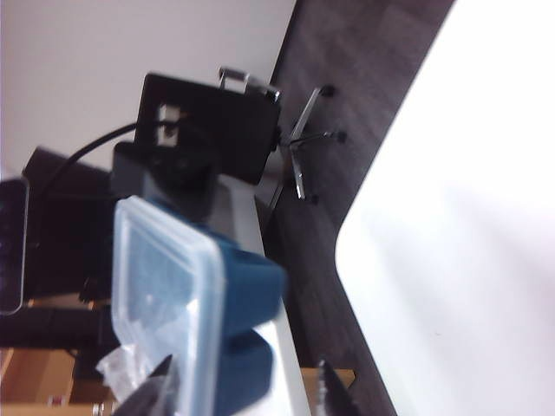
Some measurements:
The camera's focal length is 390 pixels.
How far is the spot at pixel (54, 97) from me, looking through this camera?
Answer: The camera is separated from the spot at pixel (54, 97) by 309.4cm.
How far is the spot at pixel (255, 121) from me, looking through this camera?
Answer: The camera is separated from the spot at pixel (255, 121) by 200.9cm.
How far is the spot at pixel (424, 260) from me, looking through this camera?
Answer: The camera is separated from the spot at pixel (424, 260) by 36.3cm.
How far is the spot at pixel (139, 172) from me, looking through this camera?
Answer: The camera is separated from the spot at pixel (139, 172) by 22.1cm.
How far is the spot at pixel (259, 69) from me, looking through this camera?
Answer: The camera is separated from the spot at pixel (259, 69) by 338.4cm.
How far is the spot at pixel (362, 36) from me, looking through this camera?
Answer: The camera is separated from the spot at pixel (362, 36) by 207.7cm.
